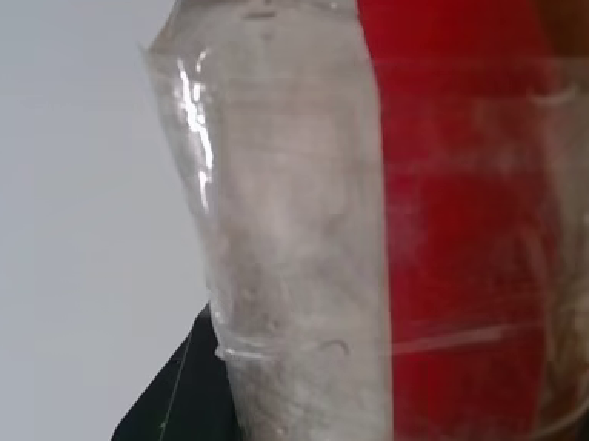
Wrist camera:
1. Depth reading at the point at 191,368? (in millimeters) Roughly is fine. Just the number.
71
2. Compute the depth of the point at 153,423 in camera coordinates. (in millimeters) Roughly is fine. Just the number.
65
3. how far away is the point at 334,407 from the camera in this shot
(in millimeters) Roughly is fine. Just the number.
63
4. How far from the camera would you say the point at 251,375 is? (in millimeters) Roughly is fine. Just the number.
66
